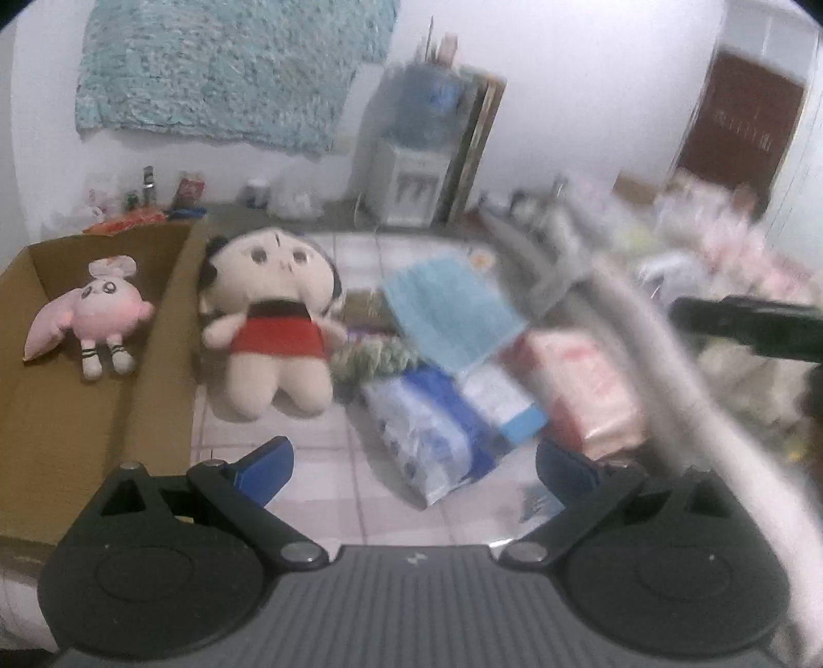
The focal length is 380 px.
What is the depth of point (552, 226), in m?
0.551
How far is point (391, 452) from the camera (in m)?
0.338
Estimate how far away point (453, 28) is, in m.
1.164
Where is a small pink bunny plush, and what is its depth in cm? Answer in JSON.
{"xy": [104, 312], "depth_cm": 30.7}
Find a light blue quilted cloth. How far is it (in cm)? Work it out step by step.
Pixel: (447, 309)
Edges: (408, 268), (490, 356)
Size in the image = sqrt((490 - 408)**2 + (356 - 268)**2) = 120 px
Physical size ~ 14.6 cm
Distance from the camera = focal length * physical size / size in the image = 380 * 14.6 / 120 = 46.2 cm
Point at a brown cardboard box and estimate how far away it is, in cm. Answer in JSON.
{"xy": [135, 413], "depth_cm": 18.5}
